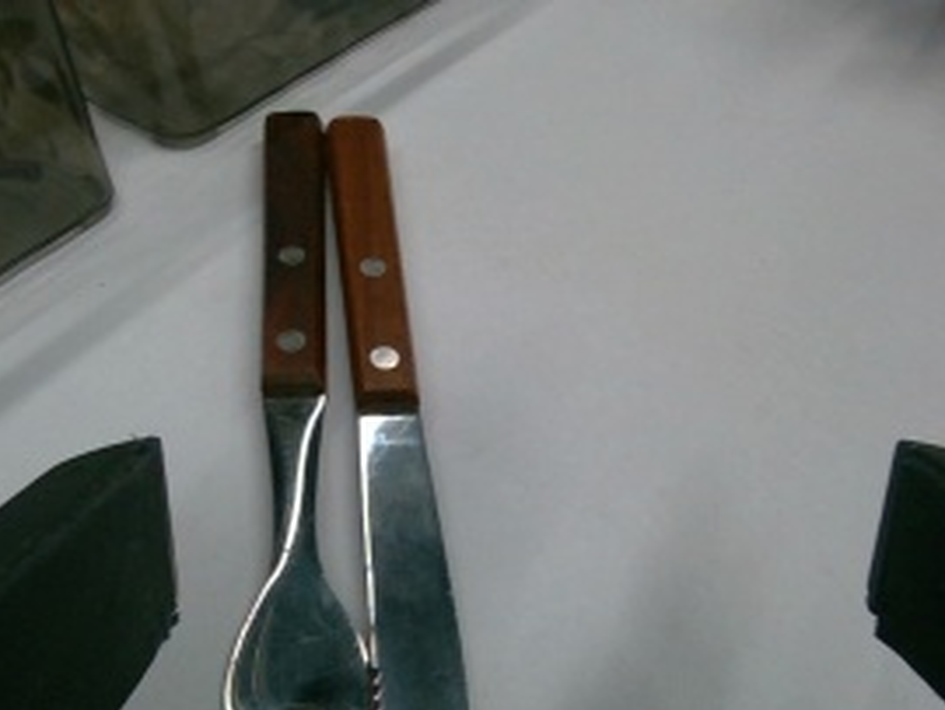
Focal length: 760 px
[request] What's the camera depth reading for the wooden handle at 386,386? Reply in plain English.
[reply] About 15.4 cm.
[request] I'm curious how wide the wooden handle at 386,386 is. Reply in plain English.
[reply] I'd say 1.4 cm.
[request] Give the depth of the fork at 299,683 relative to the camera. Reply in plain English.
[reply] Looks like 12.4 cm.
